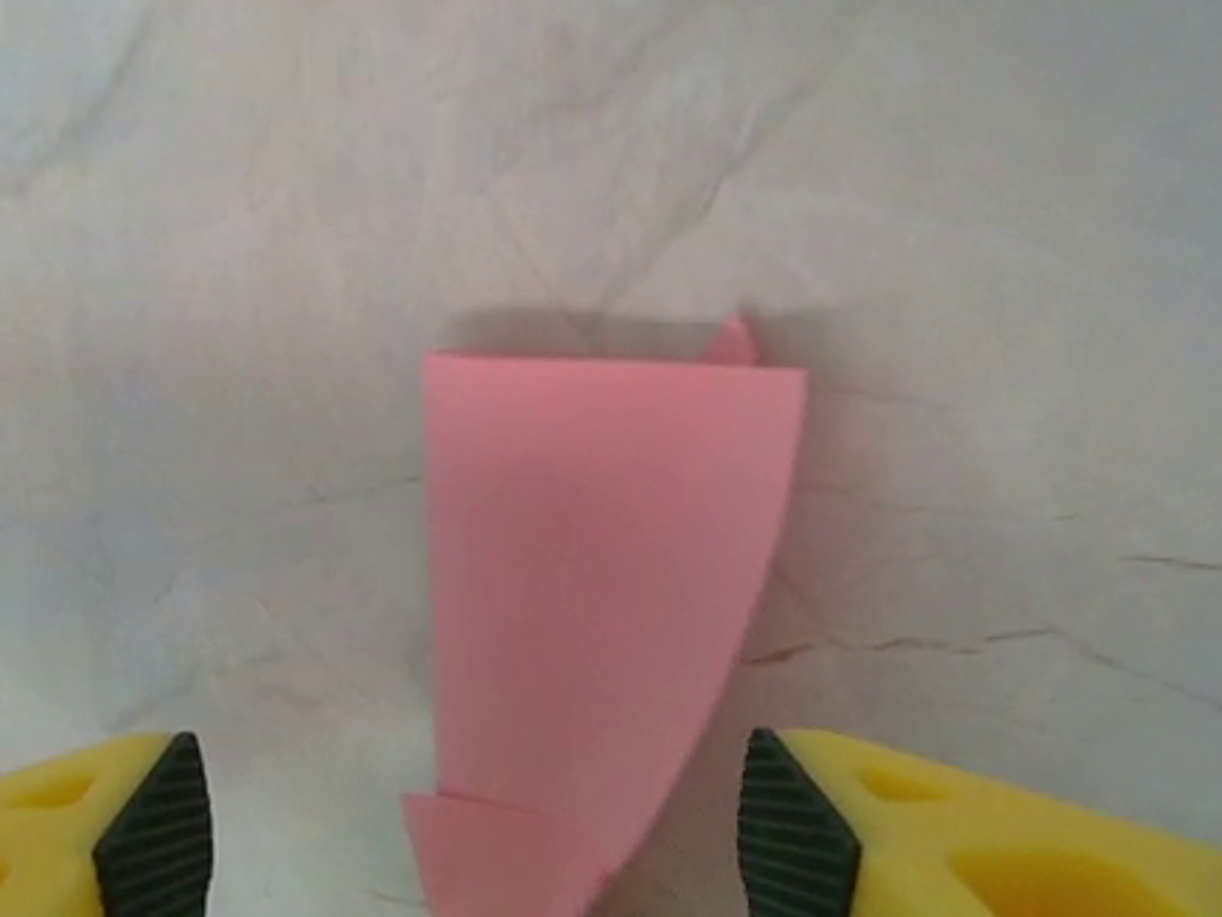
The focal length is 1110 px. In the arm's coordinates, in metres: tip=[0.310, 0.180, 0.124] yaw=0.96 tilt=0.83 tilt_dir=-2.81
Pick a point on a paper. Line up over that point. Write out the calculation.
Paper: at (609, 593)
Where the gripper would land: (938, 578)
Gap right in the image ≈ -0.064 m
Gap up in the image ≈ -0.011 m
Image right, in the arm's axes = (cos(yaw), sin(yaw)) = (cos(0.96), sin(0.96)) = (0.574, 0.819)
Image up, in the arm's axes = (-sin(yaw), cos(yaw)) = (-0.819, 0.574)
Move = gap right × image right + gap up × image up = -0.064 × (0.574, 0.819) + (-0.011) × (-0.819, 0.574) = (-0.028, -0.059) m
Target = tip + move = (0.310, 0.180) + (-0.028, -0.059) = (0.282, 0.121) m
Length of the move = √((-0.028)² + (-0.059)²) = 0.065 m
Already lined up (within 0.02 m)? 0.065 ≥ 0.02, so no
